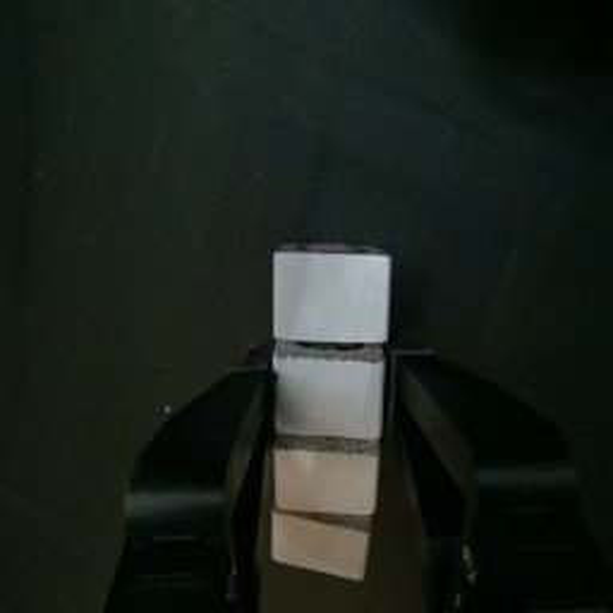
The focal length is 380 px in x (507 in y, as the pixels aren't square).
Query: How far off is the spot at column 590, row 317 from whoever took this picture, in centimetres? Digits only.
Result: 13.6
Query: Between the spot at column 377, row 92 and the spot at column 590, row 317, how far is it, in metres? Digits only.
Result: 0.099
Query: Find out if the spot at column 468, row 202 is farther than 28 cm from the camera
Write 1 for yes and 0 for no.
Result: 0
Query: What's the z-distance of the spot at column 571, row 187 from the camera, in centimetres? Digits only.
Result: 12.9
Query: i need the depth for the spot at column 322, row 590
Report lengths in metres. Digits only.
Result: 0.184
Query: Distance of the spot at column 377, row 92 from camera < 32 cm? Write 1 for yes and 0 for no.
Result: 1
